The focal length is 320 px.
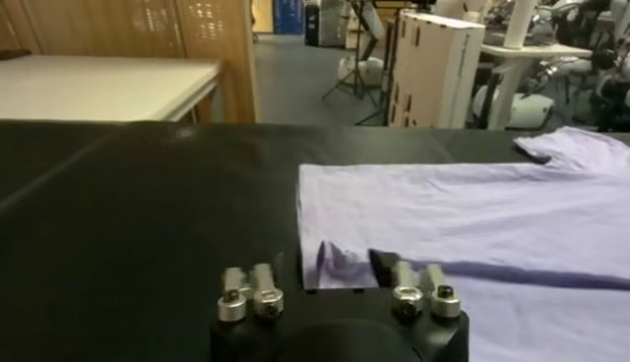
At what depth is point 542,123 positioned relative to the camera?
252.0 centimetres

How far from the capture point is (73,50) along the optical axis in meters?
1.189

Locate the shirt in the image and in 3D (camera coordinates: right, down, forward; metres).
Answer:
(472, 216), at (0.166, 0.037, 0.338)

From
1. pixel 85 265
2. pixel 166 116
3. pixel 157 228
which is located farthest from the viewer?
pixel 166 116

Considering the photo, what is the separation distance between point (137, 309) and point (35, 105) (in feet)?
2.036

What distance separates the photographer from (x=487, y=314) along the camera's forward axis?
0.780 feet

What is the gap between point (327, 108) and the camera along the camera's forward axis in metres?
3.091

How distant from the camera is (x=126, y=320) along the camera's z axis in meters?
0.234

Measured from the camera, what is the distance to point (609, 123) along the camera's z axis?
71.06 inches

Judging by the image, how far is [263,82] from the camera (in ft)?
12.648

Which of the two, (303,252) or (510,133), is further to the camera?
(510,133)

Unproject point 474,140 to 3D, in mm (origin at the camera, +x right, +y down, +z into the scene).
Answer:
(249, -65, 502)

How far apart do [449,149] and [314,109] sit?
2.680m

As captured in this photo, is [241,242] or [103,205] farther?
[103,205]

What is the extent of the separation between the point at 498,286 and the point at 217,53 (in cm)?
106.7

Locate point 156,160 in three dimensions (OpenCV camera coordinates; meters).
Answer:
(-0.216, -0.028, 0.436)

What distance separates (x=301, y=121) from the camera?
2809 mm

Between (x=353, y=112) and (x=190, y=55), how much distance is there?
1949 mm
